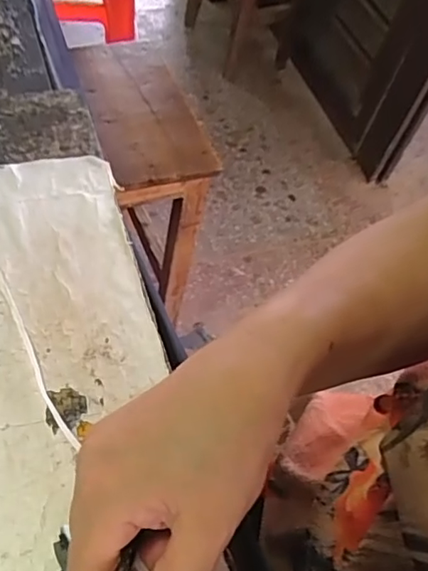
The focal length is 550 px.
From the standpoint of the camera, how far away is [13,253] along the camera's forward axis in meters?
0.389

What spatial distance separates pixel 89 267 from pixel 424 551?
0.869 ft

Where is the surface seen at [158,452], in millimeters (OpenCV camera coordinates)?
(-22, 67, 212)

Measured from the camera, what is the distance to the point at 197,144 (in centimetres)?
92.4

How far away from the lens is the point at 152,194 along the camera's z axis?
2.889ft

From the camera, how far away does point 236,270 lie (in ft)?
4.867

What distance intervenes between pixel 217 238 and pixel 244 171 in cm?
28.5

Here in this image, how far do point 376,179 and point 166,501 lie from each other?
1647 mm

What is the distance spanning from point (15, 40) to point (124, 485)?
1.639 ft

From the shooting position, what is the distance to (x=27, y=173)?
44.5 cm

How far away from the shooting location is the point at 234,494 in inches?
8.34

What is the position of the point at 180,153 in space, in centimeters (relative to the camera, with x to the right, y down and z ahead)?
(-6.1, -18.3, 90.6)

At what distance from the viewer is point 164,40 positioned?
7.055ft

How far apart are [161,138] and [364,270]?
684 millimetres

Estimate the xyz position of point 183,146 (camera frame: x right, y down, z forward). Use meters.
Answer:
(-0.059, -0.196, 0.924)

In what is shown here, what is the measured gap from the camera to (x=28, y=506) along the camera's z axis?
0.270 metres

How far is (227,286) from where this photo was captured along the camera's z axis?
1.444 m

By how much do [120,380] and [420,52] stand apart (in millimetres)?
1425
